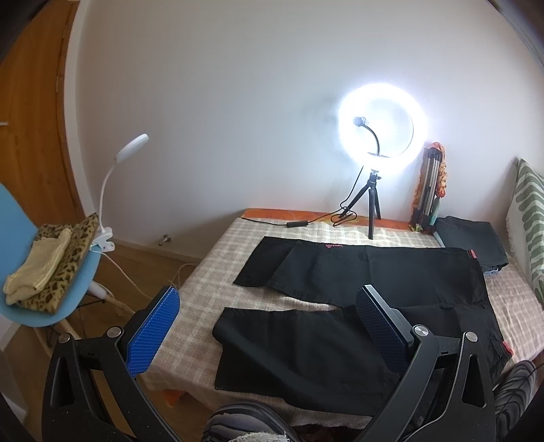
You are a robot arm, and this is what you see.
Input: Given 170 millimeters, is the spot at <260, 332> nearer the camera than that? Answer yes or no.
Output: No.
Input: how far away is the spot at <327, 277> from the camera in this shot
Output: Approximately 426 millimeters.
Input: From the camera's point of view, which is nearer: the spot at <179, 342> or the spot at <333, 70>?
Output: The spot at <179, 342>, it seems.
